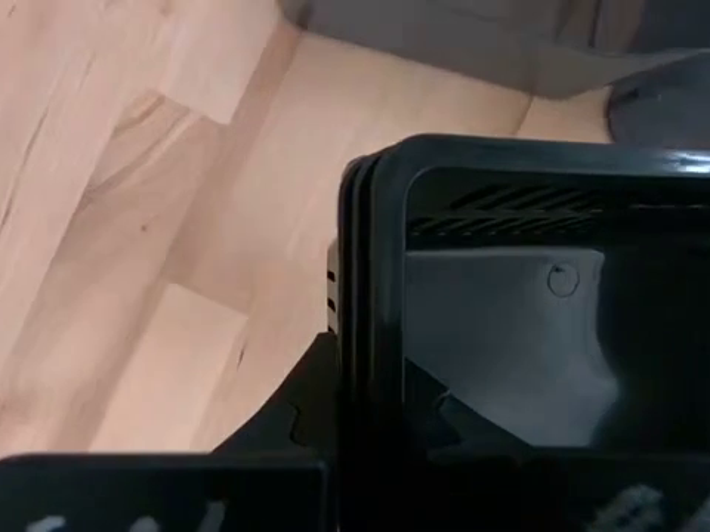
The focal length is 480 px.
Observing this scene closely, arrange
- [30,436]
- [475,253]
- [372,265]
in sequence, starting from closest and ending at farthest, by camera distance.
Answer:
1. [372,265]
2. [475,253]
3. [30,436]

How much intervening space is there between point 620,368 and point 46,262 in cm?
22.8

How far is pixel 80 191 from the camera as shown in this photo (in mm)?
204

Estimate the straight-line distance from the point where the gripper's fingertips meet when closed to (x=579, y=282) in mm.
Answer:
91

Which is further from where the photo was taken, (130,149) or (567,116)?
(567,116)

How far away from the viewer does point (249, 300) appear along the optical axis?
0.227 metres

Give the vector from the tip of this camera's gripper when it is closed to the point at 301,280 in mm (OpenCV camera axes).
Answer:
(-26, -12, 125)

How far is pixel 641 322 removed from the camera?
0.164m

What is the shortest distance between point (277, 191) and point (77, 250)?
0.313 ft

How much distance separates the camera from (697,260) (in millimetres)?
168

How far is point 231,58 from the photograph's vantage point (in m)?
0.224

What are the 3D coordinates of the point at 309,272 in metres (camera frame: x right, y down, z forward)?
(-0.023, 0.003, 0.236)

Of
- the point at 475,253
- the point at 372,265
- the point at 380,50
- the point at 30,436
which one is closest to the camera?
the point at 372,265

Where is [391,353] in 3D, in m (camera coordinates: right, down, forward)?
(0.005, 0.014, 0.074)

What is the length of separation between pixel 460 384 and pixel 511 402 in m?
0.018

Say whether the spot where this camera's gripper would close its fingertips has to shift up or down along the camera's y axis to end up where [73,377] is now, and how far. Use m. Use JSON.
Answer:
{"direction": "down", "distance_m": 0.031}

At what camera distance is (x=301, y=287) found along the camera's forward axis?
9.23 inches

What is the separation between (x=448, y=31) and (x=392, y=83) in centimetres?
3.5

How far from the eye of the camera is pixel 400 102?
24.9cm

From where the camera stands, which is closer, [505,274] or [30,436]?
[505,274]

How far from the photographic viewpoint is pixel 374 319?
76mm

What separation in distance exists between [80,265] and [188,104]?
0.294 feet

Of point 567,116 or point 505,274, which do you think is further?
point 567,116

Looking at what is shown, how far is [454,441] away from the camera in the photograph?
0.062 m

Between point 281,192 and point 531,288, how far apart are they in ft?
0.409

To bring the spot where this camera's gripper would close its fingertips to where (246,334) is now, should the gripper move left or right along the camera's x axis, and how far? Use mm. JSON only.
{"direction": "left", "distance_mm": 52}

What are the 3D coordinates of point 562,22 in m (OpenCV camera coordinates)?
(0.112, -0.132, 0.271)
